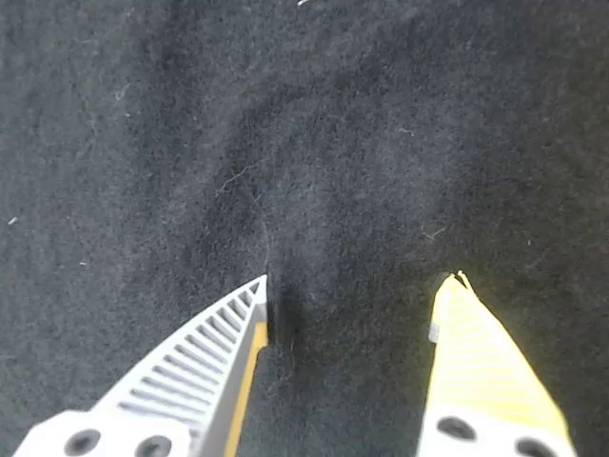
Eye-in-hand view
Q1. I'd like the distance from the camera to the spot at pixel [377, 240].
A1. 13 cm.

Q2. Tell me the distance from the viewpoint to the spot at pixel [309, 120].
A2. Around 13 cm.

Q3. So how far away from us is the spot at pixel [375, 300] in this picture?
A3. Roughly 13 cm.

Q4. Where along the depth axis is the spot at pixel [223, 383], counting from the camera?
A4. 8 cm from the camera.

